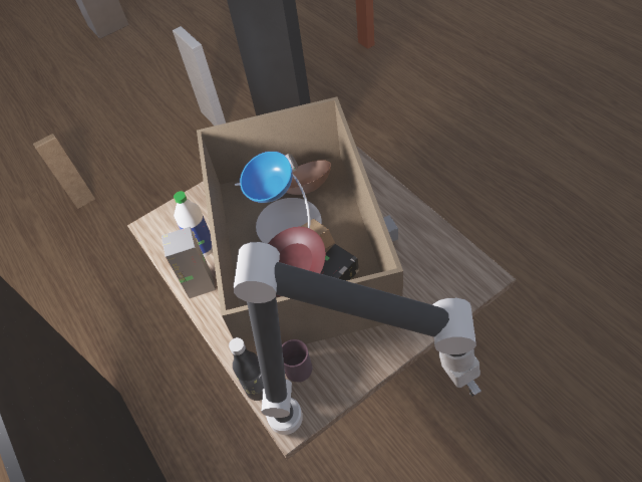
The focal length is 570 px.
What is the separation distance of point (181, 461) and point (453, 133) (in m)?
1.94

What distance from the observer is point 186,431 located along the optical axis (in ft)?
6.87

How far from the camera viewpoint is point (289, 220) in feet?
5.31

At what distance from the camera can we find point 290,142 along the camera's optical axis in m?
1.66

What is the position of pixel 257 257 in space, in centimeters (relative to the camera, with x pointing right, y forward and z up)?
(-8.8, 78.2, -2.2)

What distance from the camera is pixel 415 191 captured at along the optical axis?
2.65 metres

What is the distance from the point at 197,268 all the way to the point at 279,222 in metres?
0.30

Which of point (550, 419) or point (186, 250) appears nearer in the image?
point (186, 250)

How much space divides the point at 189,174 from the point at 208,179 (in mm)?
1467

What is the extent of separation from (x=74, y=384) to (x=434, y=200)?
1.69 meters

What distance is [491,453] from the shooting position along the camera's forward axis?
1.94 meters

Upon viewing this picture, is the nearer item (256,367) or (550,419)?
(256,367)

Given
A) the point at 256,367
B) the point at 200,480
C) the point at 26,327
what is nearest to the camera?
the point at 256,367

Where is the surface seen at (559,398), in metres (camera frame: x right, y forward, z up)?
(0.837, 2.030, -0.552)

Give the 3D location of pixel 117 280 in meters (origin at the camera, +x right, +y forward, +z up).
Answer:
(-0.907, 2.528, -0.176)

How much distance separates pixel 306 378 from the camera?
1.33 m

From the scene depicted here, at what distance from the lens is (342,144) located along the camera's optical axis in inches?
64.42

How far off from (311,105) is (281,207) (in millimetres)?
296

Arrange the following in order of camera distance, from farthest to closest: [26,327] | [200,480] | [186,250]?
[200,480]
[26,327]
[186,250]

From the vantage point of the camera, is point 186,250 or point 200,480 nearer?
point 186,250

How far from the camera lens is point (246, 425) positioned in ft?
6.84

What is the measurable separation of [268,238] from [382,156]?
1371 millimetres

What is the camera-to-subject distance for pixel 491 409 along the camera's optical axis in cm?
203.1
